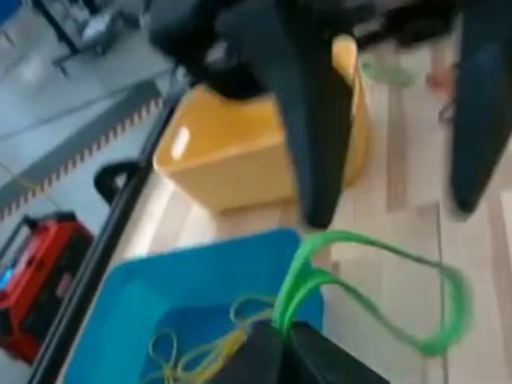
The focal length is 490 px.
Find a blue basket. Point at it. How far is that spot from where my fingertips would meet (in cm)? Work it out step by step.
Where the fingertips would meet: pixel (284, 342), depth: about 11.0 cm
Blue basket: pixel (172, 291), depth: about 43.9 cm
Ahead = object depth - fingertip depth = 43.9 - 11.0 = 32.9 cm
Right of the fingertips: about -7.0 cm
Down from the fingertips: about 1.1 cm
Distance = sqrt(ahead^2 + right^2 + down^2) = sqrt(32.9^2 + (-7.0)^2 + 1.1^2) = 33.7 cm
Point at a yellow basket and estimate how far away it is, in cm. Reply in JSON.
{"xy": [229, 164], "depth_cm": 44.3}
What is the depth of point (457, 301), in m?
0.327
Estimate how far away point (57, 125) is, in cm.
361.3
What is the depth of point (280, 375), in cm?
8.1
